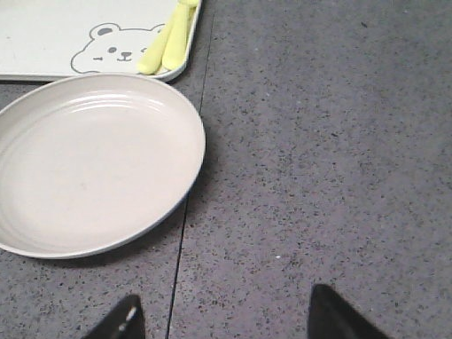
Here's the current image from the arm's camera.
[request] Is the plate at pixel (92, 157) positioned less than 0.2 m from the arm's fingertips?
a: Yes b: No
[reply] b
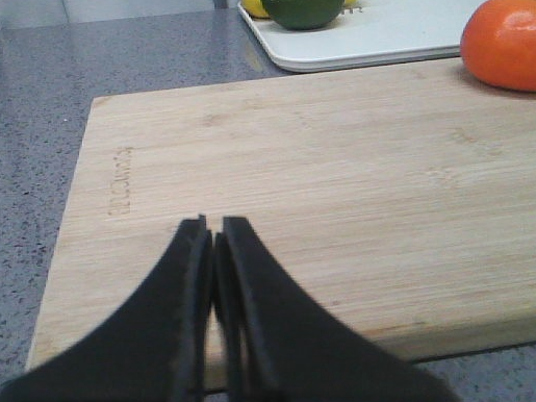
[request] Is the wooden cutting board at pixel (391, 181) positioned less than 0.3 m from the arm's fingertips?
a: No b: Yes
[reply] b
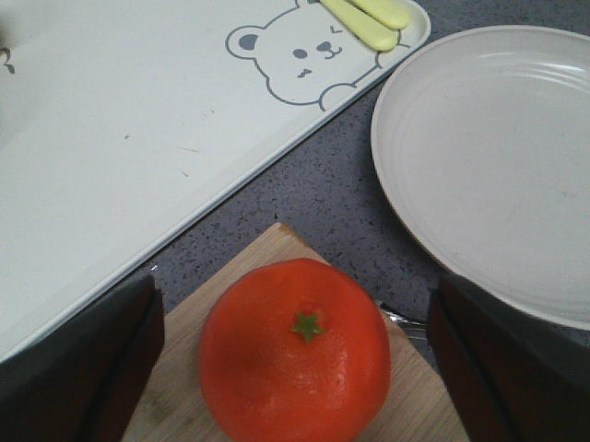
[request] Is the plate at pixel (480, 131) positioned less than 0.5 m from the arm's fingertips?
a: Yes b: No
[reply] a
